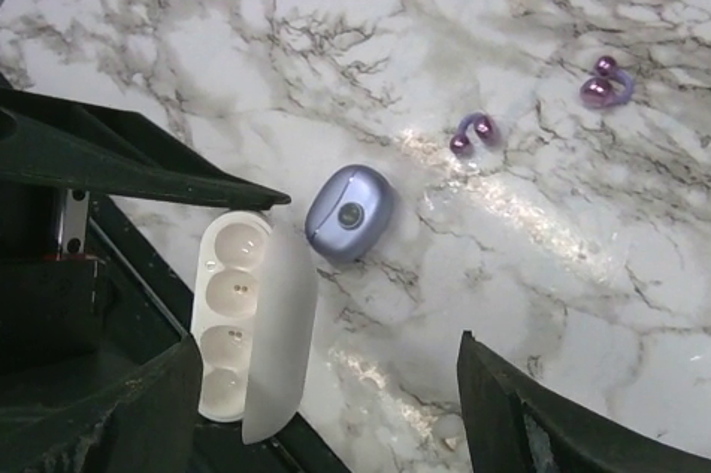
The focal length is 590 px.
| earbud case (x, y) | (348, 211) |
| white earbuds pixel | Not visible |
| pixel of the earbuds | (475, 138) |
